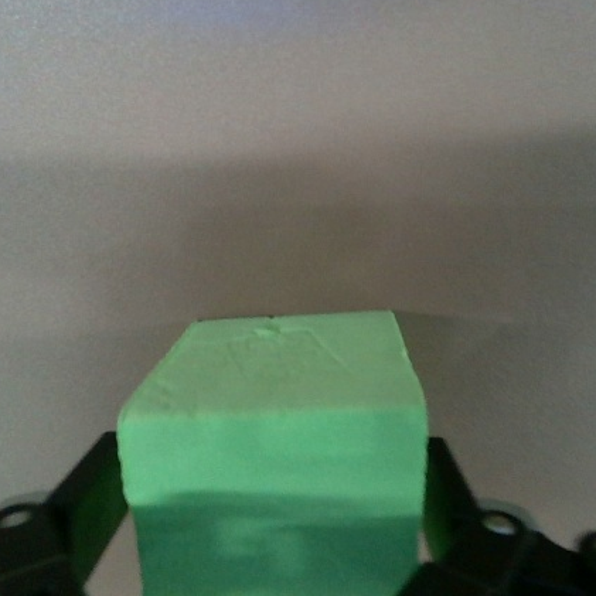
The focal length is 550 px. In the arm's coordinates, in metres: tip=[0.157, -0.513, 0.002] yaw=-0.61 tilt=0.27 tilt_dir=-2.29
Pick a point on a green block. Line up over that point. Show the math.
Green block: at (273, 442)
Spot straight below the gripper: (277, 442)
Error right in the picture ≈ 0.006 m
Error up in the picture ≈ 0.048 m
Picture right, in the arm's axes = (cos(yaw), sin(yaw)) = (cos(-0.61), sin(-0.61)) = (0.820, -0.573)
Picture up, in the arm's axes = (-sin(yaw), cos(yaw)) = (0.573, 0.820)
Move = error right · picture right + error up · picture up = 0.006 · (0.820, -0.573) + 0.048 · (0.573, 0.820) = (0.032, 0.036) m
Target = tip + move = (0.157, -0.513) + (0.032, 0.036) = (0.189, -0.477) m
Length of the move = √(0.032² + 0.036²) = 0.048 m
Lined up before moving (within 0.02 m)? 0.048 ≥ 0.02, so no
